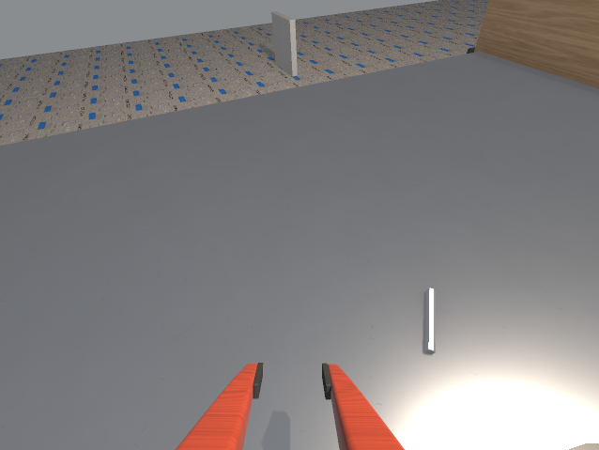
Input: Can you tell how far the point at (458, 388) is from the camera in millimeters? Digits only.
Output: 196
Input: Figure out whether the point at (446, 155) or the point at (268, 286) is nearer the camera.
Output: point at (268, 286)
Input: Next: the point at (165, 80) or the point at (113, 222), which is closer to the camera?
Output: point at (113, 222)
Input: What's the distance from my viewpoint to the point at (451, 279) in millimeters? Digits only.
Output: 255
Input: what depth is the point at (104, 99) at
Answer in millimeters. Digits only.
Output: 2306
